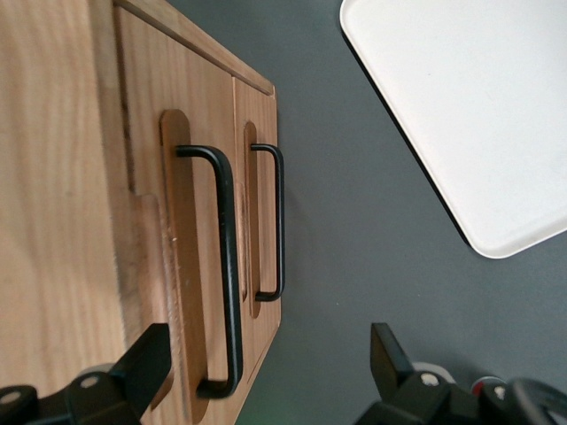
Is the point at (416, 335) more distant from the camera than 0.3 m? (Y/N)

Y

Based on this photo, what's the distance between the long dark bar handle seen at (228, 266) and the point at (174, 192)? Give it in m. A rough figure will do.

~0.05 m

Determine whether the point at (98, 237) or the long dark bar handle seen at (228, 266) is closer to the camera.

The point at (98, 237), by the look of it.

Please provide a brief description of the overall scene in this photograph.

The photograph shows a light wooden cabinet with two black handles, standing against a plain grey surface. A white, flat object with rounded corners and a dark edge is partly visible at the upper right. Black gripper parts extend into view along the bottom edge.

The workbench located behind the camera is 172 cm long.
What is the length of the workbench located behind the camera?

The workbench is 172 cm long.

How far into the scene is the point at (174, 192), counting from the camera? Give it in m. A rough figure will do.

That's 0.20 m.

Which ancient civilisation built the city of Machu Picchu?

Machu Picchu was built by the Inca civilisation.

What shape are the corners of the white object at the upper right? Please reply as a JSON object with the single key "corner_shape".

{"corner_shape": "rounded"}

